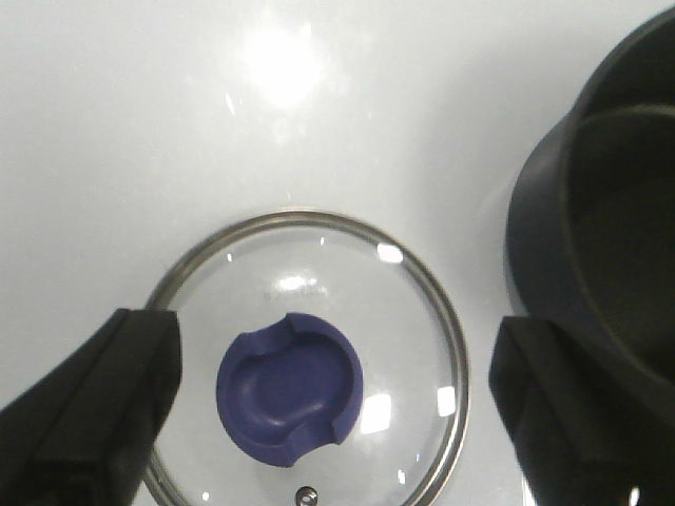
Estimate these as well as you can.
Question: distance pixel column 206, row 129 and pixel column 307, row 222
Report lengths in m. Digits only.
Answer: 0.080

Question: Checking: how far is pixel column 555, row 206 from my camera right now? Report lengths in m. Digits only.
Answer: 0.200

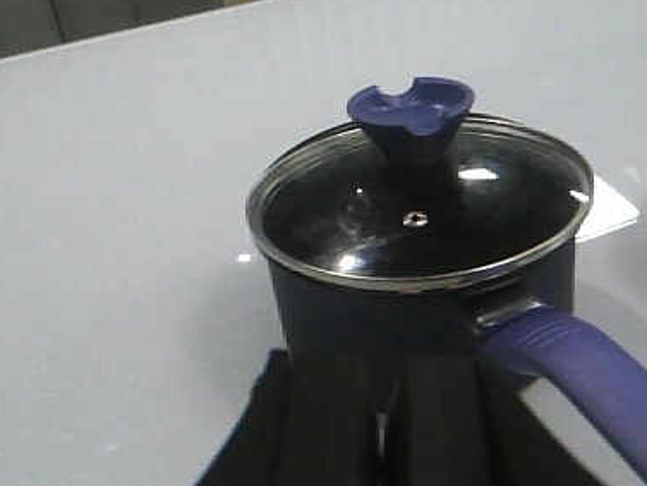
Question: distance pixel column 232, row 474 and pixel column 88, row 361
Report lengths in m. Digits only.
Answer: 0.416

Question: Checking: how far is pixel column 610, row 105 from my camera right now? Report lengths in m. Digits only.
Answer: 0.640

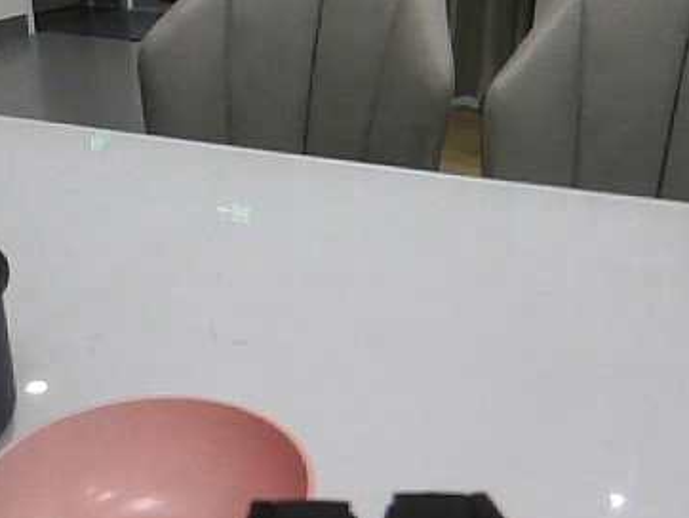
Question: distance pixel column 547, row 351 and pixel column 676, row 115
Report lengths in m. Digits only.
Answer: 0.761

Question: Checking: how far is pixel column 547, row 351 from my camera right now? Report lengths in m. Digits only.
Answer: 0.603

